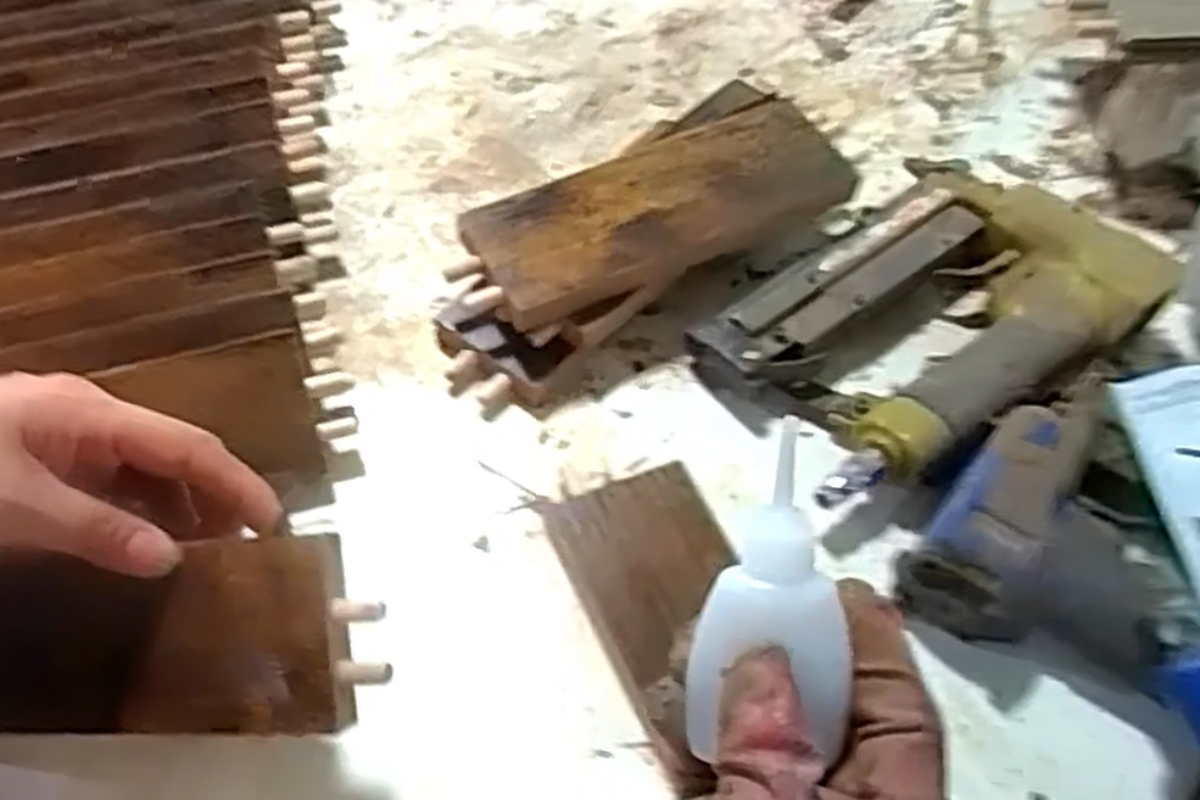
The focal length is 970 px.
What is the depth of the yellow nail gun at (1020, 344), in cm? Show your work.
Opposite edges: (825, 505), (1166, 243)
Actual size: about 19.9 cm
Apparent size = sqrt((1166 - 825)^2 + (505 - 243)^2) = 430 px
Distance = focal length * actual size / apparent size = 970 * 19.9 / 430 = 44.9 cm
